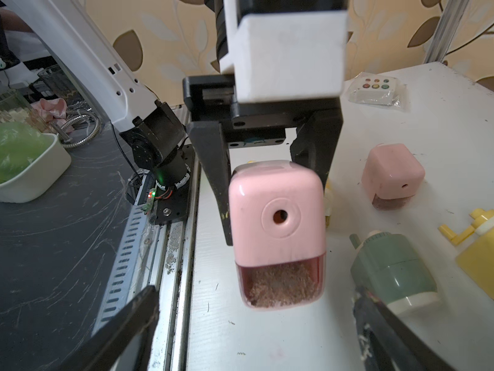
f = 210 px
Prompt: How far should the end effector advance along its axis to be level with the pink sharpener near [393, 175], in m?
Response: 0.201 metres.

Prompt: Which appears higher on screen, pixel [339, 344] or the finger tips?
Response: The finger tips.

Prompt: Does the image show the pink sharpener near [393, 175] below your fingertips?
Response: No.

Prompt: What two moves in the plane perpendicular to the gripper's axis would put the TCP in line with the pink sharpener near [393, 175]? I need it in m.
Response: Right: 0.189 metres and down: 0.033 metres.

